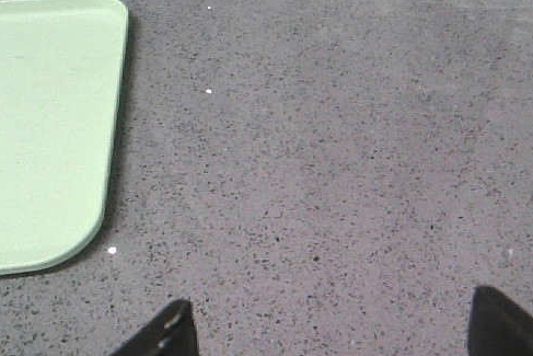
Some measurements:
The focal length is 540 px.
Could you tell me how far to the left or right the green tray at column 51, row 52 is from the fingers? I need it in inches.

Left by 8.7 in.

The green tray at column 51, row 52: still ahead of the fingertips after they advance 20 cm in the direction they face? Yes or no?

Yes.

